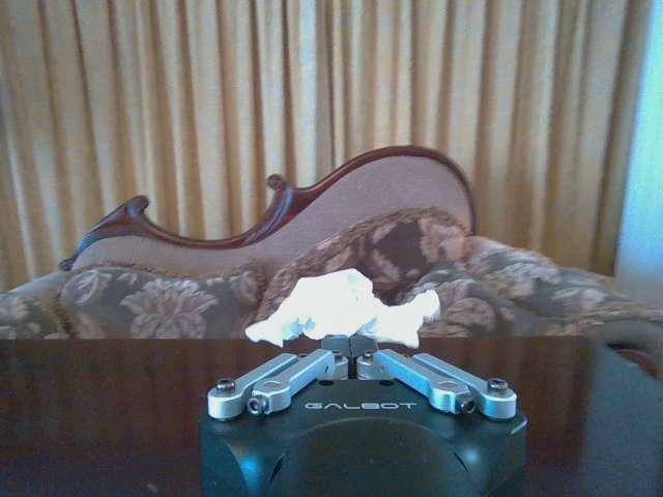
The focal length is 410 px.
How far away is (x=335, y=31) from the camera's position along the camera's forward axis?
200.3cm

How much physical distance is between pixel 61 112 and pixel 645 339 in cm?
252.7

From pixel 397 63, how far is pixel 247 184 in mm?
990

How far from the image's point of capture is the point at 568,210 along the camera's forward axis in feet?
7.337

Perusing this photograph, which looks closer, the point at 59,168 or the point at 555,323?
the point at 555,323

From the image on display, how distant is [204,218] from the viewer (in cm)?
219.3

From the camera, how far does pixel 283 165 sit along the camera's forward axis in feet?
6.879

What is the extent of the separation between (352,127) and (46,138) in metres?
1.597

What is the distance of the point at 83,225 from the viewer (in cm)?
221.1

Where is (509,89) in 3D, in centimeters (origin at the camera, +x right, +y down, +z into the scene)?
(94.1, -83.2, 208.0)

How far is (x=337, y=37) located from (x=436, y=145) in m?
0.741

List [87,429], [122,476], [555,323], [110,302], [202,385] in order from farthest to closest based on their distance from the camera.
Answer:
[110,302]
[555,323]
[202,385]
[87,429]
[122,476]

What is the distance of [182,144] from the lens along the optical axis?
2.101m

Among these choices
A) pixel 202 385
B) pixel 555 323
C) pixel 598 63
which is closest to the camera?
pixel 202 385

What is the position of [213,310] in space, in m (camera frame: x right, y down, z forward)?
(-0.397, 0.210, 1.428)

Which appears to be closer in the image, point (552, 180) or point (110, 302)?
point (110, 302)

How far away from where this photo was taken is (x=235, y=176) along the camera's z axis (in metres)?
2.141

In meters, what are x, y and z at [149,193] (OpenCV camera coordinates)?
(-0.936, -0.304, 2.138)

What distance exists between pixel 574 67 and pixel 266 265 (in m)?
1.892

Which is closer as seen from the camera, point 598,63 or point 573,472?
point 573,472

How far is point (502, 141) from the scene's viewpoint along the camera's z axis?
2.133 meters

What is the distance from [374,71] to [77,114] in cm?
154.5

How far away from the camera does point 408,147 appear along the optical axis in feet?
5.345
